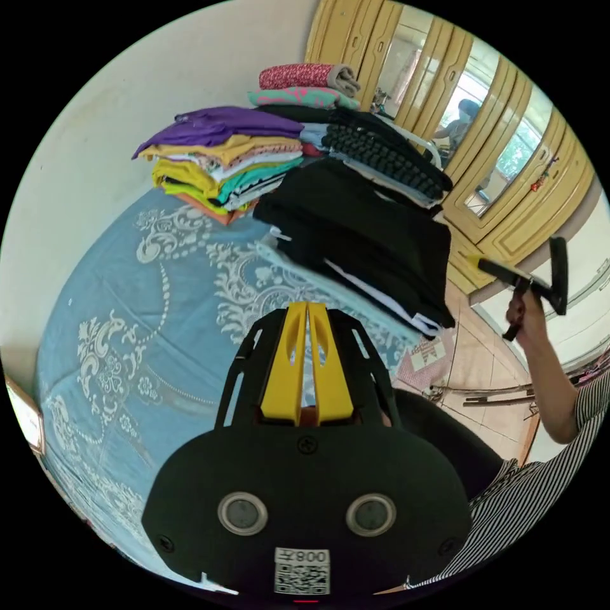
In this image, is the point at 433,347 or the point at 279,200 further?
the point at 433,347

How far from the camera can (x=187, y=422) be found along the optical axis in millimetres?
336

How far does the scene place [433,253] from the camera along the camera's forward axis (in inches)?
20.25

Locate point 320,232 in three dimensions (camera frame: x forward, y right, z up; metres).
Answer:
(0.373, 0.028, 0.176)

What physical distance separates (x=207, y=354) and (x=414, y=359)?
4.950 ft

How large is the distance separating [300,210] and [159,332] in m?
0.50

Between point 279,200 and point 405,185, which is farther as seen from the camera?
point 405,185

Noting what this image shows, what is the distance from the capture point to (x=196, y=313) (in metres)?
0.44

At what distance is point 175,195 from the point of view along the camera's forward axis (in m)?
0.59

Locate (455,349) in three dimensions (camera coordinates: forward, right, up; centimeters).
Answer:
(140.7, 149.3, -38.8)

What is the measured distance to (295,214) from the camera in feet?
1.17

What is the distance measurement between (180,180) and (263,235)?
383 mm

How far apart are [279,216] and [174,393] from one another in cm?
50.9

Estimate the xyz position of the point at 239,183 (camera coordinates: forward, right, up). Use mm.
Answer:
(450, -213, 401)

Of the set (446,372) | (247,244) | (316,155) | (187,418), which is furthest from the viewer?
(446,372)

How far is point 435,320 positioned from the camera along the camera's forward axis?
374 mm

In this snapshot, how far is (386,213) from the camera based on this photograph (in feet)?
1.65

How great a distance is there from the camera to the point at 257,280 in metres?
0.50

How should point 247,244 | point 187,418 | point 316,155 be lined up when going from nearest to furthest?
point 187,418 < point 247,244 < point 316,155

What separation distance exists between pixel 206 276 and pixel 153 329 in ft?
0.75

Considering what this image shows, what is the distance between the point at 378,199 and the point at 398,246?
202 mm

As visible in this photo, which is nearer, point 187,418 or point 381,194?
point 187,418

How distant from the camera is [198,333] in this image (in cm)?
42.1
